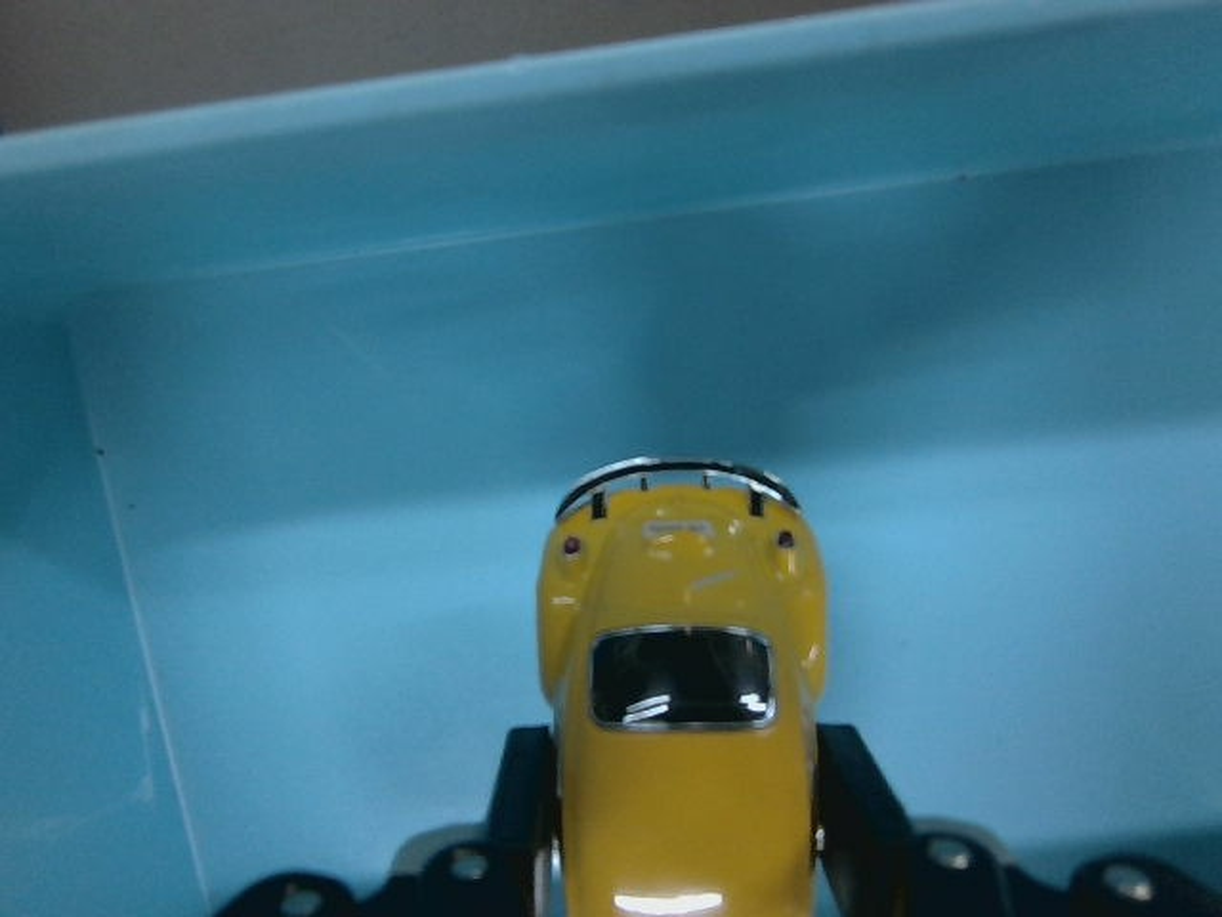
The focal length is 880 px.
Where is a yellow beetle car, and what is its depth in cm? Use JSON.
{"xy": [680, 581], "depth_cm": 13.4}
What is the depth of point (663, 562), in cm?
13.6
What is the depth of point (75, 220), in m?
0.124
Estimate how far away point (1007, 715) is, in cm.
20.3
